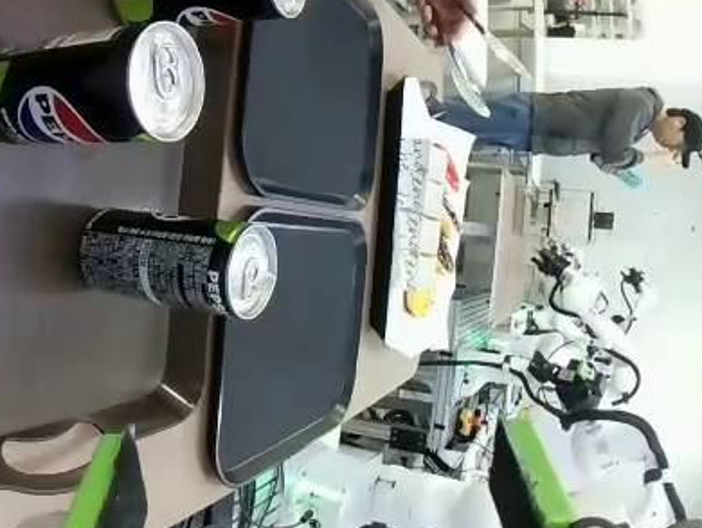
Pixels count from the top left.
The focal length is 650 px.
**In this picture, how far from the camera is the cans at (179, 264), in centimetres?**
The depth is 33.5 cm.

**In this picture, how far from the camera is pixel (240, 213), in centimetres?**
The depth is 56.1 cm.

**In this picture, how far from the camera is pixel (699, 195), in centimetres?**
The depth is 386.8 cm.

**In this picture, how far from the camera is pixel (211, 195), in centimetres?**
The depth is 47.9 cm.

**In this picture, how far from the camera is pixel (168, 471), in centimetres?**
The depth is 49.5 cm.

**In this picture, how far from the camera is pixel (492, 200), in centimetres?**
The depth is 262.2 cm.

